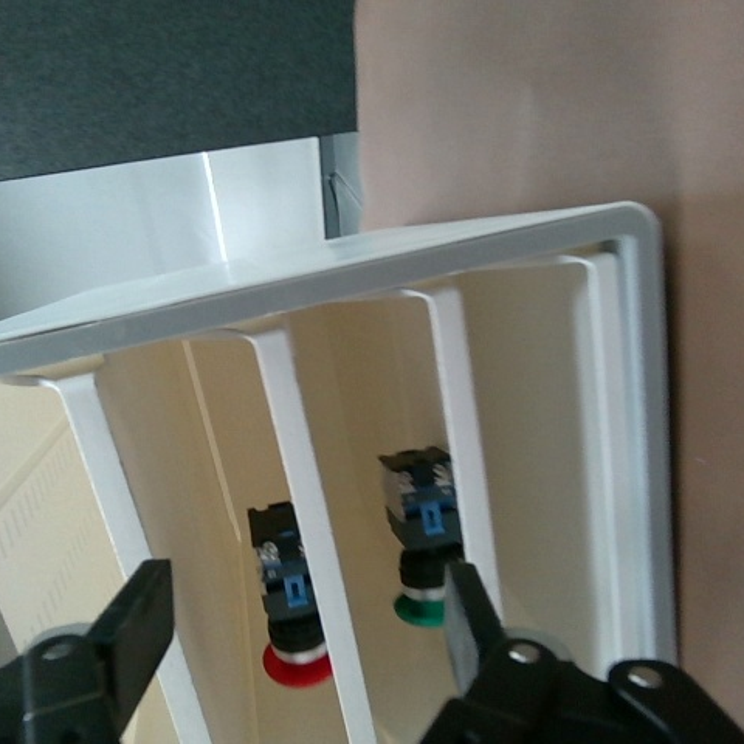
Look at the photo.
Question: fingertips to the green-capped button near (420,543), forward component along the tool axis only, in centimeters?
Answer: approximately 10.8 centimeters

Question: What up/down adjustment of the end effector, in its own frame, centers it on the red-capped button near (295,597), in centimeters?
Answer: 4.6 centimeters down

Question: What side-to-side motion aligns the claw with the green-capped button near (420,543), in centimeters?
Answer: 4.5 centimeters right

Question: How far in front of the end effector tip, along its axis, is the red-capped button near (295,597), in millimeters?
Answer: approximately 104 millimeters

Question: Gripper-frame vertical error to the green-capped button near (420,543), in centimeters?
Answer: 2.2 centimeters down

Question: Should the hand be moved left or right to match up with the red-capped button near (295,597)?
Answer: left

